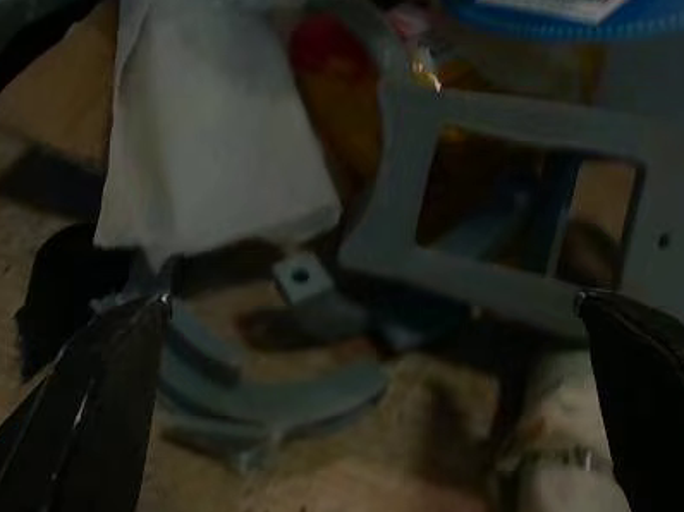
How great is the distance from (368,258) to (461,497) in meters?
0.056

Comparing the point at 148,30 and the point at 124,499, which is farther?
the point at 148,30

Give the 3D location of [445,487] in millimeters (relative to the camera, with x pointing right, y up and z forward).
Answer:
(23, -51, 158)

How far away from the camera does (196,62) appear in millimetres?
148

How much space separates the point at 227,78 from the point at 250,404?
0.071 m

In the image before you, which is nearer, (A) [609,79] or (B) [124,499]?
(B) [124,499]

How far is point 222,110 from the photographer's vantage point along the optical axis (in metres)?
0.151

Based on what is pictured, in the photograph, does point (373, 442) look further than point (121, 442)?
Yes

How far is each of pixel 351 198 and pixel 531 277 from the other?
4.6 cm

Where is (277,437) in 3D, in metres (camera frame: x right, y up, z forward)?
(-0.014, -0.038, 0.149)

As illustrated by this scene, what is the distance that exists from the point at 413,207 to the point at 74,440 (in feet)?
0.321

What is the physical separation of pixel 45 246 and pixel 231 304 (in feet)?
0.162

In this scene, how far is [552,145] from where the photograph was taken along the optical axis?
0.149 m

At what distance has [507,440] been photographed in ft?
0.532

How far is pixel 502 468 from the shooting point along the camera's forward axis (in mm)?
159

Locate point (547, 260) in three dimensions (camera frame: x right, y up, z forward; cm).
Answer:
(4.5, -0.1, 15.4)

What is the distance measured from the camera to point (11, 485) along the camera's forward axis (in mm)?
66

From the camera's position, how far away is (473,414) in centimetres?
17.0

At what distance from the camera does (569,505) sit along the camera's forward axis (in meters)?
0.149

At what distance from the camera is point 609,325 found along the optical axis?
0.097 m

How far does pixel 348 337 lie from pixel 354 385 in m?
0.020
